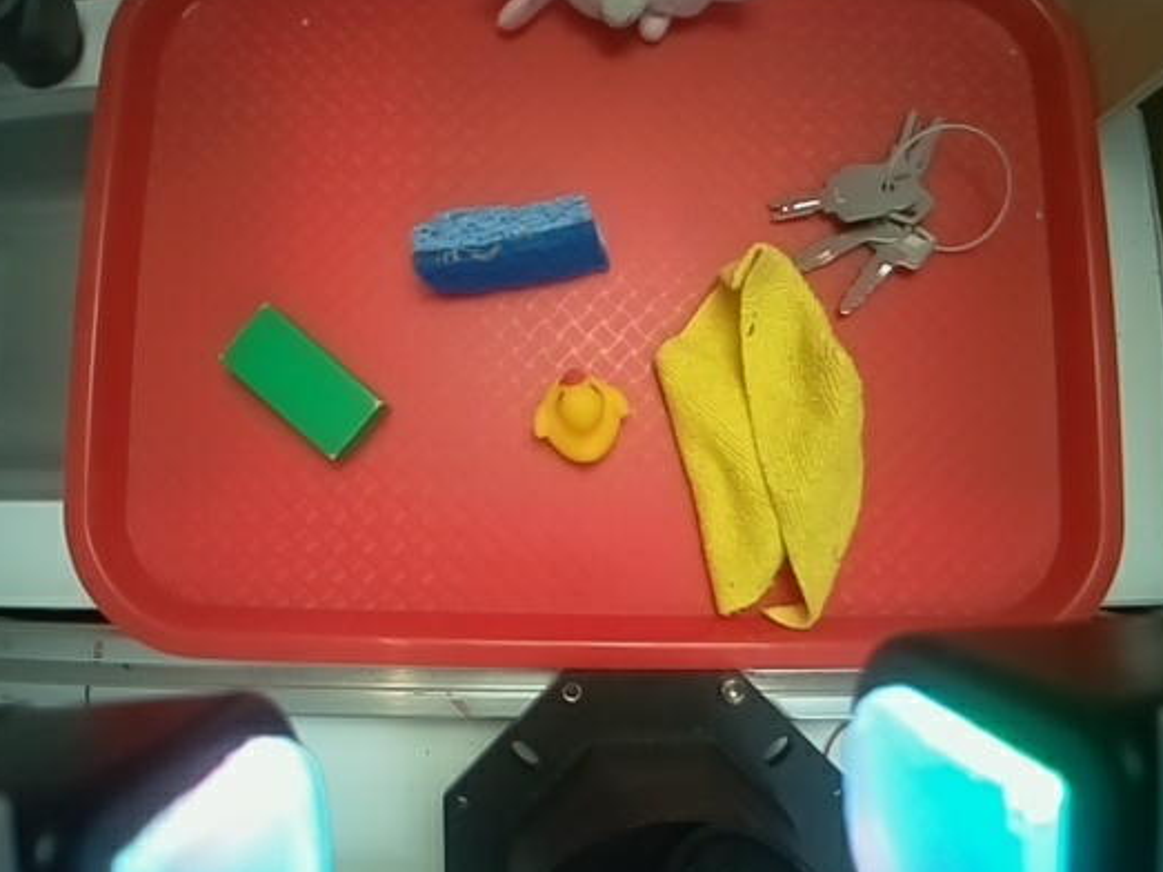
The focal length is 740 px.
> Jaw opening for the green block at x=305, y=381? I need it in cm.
3.1 cm
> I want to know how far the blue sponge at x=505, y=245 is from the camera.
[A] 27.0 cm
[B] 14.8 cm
[A]
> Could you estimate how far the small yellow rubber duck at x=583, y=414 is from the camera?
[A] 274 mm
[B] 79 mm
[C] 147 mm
[A]
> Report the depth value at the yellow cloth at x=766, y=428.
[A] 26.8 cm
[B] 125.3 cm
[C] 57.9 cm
[A]
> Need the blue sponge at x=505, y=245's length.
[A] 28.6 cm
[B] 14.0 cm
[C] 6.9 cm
[C]
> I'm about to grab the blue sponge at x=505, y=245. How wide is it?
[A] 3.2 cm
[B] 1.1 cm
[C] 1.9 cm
[A]
